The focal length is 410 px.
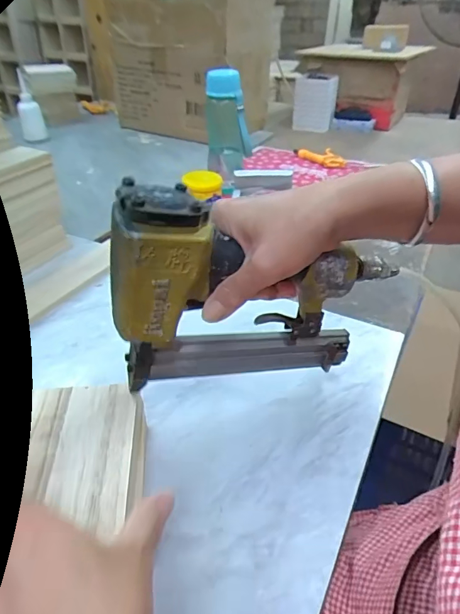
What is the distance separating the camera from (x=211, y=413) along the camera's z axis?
415 mm

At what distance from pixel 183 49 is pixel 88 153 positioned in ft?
1.179

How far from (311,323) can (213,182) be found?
0.525 metres

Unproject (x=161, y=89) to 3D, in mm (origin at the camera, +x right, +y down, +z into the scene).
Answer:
(-188, -601, 1145)

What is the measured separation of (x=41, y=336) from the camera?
19.59 inches

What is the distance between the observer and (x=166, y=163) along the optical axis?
3.506 feet

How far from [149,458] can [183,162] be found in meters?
0.882

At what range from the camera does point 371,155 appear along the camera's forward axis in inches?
53.42

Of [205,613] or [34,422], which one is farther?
[34,422]

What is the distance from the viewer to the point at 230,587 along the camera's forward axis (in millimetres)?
294

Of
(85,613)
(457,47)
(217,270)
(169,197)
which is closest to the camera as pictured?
(85,613)

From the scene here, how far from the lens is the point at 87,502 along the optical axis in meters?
0.278

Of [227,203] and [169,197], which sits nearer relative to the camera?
[169,197]

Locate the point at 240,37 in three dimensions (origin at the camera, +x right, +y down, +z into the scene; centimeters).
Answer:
(2.7, -66.8, 102.9)

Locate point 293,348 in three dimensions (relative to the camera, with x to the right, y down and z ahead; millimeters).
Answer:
(59, 38, 384)

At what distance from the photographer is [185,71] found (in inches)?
43.51

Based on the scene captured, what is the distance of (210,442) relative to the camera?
38.8 cm

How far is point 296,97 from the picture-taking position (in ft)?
4.192

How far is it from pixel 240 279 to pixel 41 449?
0.196 meters

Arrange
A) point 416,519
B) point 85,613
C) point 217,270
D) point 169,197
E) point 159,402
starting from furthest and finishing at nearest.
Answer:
point 159,402 → point 416,519 → point 217,270 → point 169,197 → point 85,613

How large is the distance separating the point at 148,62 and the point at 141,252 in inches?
43.14

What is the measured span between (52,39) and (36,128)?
923 millimetres

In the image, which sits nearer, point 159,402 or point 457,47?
point 159,402
